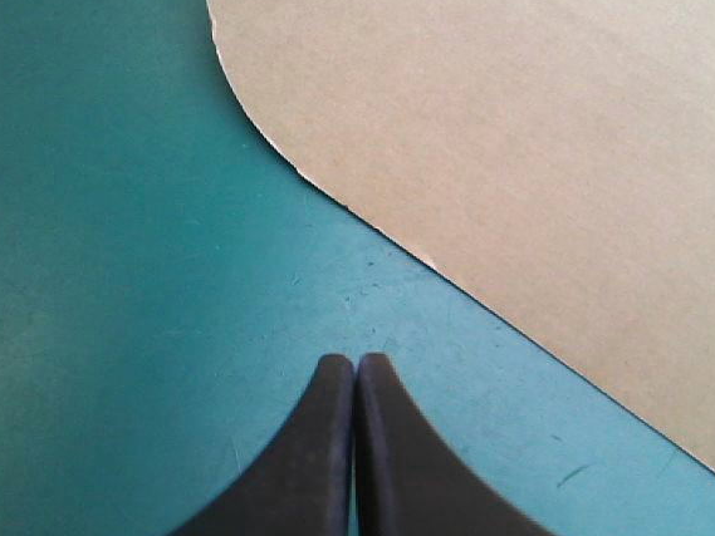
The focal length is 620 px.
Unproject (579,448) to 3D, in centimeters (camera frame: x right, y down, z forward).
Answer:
(7.1, 5.8, 20.5)

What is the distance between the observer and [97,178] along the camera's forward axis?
236mm

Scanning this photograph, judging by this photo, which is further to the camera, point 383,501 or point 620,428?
point 620,428

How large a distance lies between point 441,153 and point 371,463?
6.62 inches

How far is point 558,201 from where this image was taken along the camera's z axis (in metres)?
0.23

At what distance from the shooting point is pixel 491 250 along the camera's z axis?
0.22 m

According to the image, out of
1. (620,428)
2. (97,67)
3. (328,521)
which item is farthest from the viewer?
(97,67)

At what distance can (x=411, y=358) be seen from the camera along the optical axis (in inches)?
8.42

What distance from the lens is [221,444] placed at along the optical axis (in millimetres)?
206

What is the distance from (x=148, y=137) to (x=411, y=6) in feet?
0.40

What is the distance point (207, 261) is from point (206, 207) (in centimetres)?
2.2

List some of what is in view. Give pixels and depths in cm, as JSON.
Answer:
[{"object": "box", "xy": [510, 127], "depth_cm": 23.8}]

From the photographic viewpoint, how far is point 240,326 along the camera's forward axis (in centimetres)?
21.8

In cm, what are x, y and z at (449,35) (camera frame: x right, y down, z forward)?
(3.7, -9.5, 25.1)

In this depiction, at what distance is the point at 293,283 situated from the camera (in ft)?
0.73

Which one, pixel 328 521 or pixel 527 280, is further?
pixel 527 280

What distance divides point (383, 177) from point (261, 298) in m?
0.06

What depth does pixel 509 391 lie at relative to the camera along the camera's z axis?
211mm
